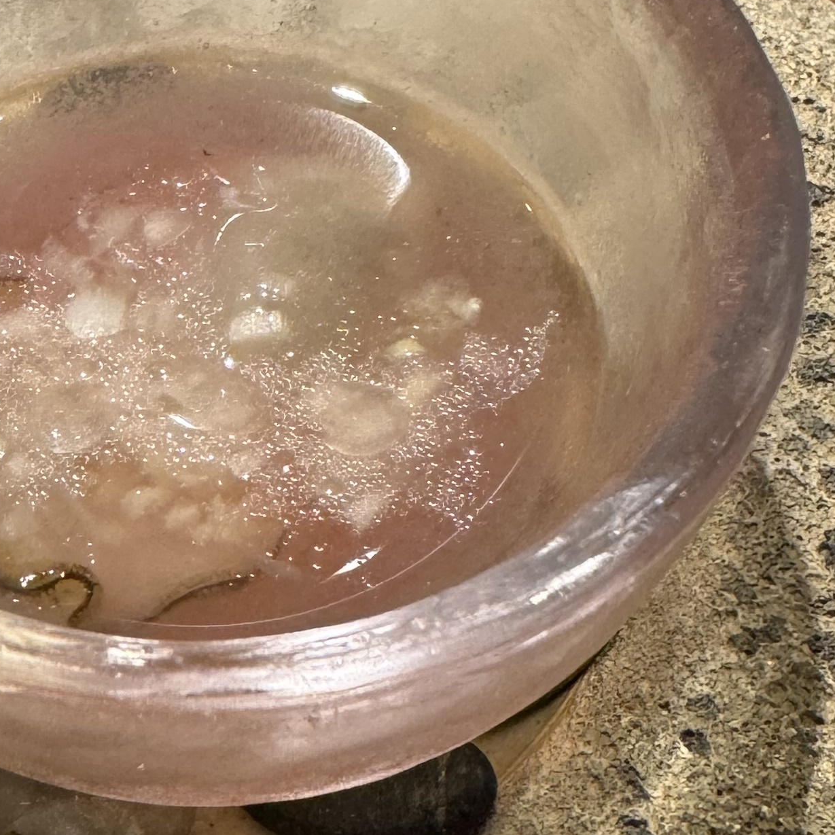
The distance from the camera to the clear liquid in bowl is 31 cm.
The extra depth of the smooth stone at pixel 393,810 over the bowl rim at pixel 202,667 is 5 cm.
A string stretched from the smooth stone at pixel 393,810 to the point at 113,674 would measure 6 cm.
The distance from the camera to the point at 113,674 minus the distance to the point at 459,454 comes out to -5 cm.
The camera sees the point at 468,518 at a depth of 29 cm.
